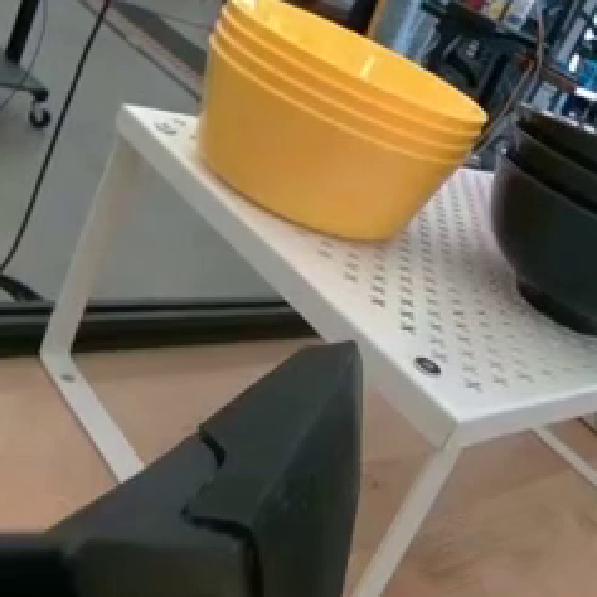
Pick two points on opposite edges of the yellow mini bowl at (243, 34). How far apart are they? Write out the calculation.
True size ≈ 10.1 cm
Edge pixels: (218, 26), (457, 140)
Apparent size = sqrt((457 - 218)^2 + (140 - 26)^2) = 265 px
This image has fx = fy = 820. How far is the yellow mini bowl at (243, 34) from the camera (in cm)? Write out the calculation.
Distance from the camera = focal length * true size / apparent size = 820 * 10.1 / 265 = 31.3 cm
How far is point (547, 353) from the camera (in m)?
0.331
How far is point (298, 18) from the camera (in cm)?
37.0
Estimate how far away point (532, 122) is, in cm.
32.9
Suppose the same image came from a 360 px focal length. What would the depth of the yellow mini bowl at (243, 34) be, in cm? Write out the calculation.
Distance from the camera = focal length * true size / apparent size = 360 * 10.1 / 265 = 13.7 cm
